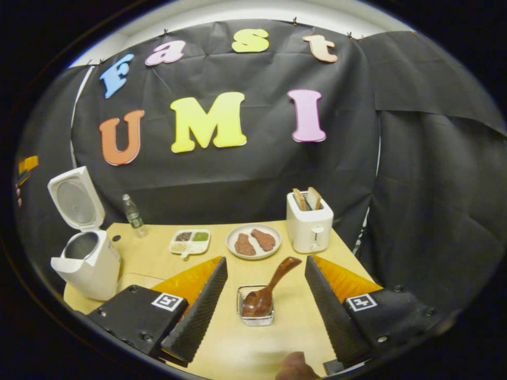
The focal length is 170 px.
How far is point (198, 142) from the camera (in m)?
0.73
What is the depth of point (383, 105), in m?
0.65
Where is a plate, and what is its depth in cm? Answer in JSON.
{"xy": [244, 228], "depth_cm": 67.1}
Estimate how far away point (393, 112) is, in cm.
60.0
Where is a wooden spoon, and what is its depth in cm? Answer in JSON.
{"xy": [258, 298], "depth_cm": 28.1}
